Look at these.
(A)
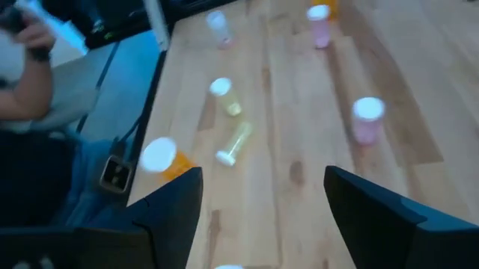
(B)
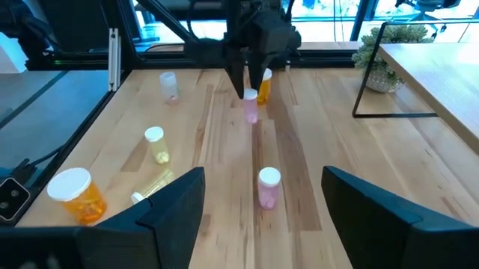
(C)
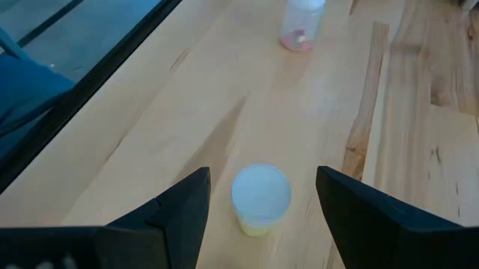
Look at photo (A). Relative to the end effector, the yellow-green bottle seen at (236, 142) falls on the left.
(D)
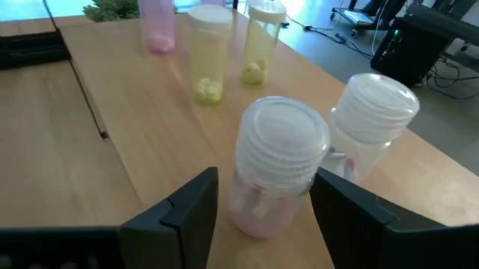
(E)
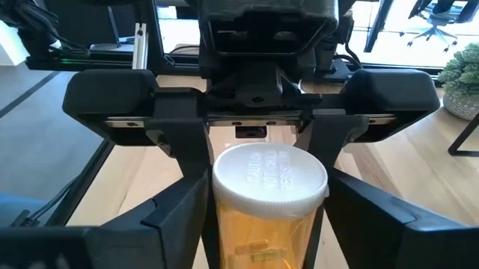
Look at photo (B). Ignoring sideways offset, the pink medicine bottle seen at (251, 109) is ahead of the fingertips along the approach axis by 0.331 metres.
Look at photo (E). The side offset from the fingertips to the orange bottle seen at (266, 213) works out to 0.003 metres left.
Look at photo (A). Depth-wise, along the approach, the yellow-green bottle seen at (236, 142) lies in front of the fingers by 0.214 metres.
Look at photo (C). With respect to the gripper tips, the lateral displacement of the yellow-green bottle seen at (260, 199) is 0.004 metres left.
